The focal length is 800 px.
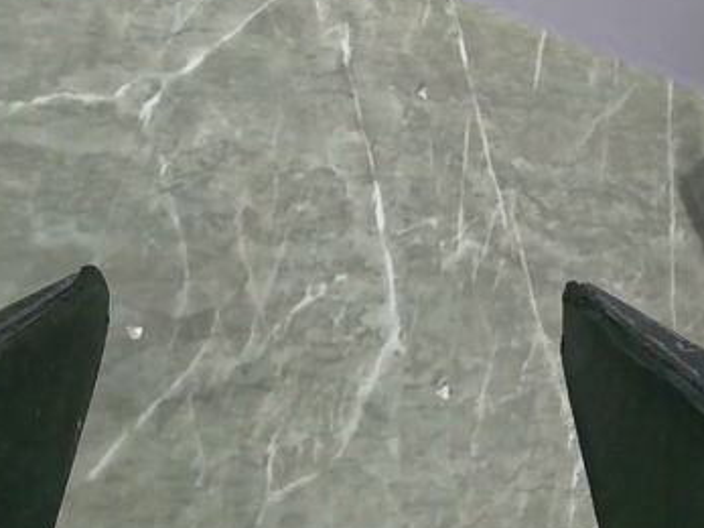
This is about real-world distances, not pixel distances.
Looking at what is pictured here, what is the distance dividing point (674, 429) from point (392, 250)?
37.1 centimetres

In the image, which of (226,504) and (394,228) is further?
(394,228)

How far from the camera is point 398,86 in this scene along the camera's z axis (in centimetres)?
51.0

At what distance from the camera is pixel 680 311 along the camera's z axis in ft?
1.93

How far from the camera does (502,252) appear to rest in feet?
1.68

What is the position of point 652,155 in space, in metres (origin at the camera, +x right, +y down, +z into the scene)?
(0.242, -0.088, 0.632)

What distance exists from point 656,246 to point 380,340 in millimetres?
270

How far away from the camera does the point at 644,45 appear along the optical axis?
2.125ft

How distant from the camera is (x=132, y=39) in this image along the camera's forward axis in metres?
0.42

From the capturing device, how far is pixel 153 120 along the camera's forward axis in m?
0.41

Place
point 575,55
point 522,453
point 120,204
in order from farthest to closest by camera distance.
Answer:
1. point 575,55
2. point 522,453
3. point 120,204

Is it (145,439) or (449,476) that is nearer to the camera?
(145,439)

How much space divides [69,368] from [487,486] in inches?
13.98

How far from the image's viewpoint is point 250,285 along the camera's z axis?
412 millimetres

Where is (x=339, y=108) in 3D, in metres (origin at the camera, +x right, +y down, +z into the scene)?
(-0.007, -0.095, 0.479)

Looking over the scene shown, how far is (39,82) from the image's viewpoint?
0.39 metres

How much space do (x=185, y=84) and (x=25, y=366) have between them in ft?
1.09

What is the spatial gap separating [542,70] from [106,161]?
34.8 centimetres

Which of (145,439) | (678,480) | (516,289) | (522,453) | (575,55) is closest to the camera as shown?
(678,480)

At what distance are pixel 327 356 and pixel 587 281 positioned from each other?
8.49 inches

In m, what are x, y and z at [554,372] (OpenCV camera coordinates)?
(0.127, 0.067, 0.503)

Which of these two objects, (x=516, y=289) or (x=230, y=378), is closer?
(x=230, y=378)

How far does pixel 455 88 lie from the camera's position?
21.16 inches
